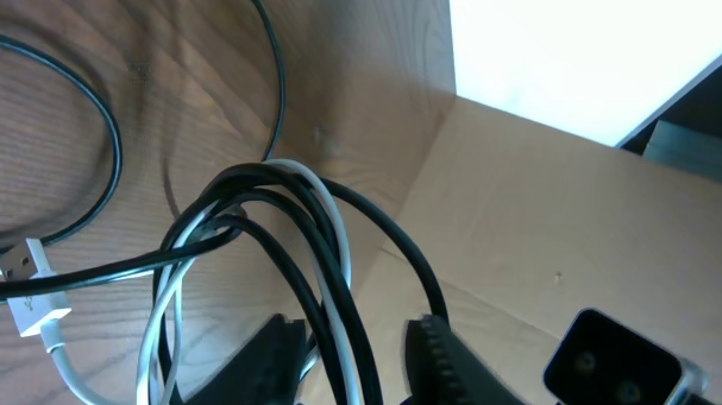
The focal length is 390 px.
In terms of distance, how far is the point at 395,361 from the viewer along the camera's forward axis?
86.3 centimetres

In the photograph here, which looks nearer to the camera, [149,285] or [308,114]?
[149,285]

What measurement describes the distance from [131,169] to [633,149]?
0.93 m

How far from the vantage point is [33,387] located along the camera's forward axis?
237 millimetres

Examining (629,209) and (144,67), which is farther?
(629,209)

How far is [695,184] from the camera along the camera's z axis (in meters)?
0.75

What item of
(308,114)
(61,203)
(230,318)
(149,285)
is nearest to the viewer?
(61,203)

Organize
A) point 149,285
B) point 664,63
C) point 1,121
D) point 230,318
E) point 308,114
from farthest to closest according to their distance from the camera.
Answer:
point 664,63 > point 230,318 > point 308,114 > point 149,285 > point 1,121

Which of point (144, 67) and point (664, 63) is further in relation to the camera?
point (664, 63)

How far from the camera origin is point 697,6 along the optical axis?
1.399ft

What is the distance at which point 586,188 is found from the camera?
0.81 meters

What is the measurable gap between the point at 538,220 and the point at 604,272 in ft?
0.52

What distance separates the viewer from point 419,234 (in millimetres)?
897

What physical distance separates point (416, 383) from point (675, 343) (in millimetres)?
878

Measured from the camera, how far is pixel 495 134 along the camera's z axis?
886mm

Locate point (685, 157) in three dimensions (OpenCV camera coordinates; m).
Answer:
(0.659, -0.092, 0.782)

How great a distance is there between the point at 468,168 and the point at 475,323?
1.130ft

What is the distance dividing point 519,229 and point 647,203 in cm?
24.8

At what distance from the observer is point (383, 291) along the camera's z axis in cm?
90.0

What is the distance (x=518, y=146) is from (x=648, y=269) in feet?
1.15

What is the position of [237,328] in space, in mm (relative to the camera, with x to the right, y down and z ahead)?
(-144, 146, 447)

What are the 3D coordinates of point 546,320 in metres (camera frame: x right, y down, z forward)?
(0.378, 0.240, 0.788)

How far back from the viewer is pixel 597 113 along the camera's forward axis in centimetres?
72.1
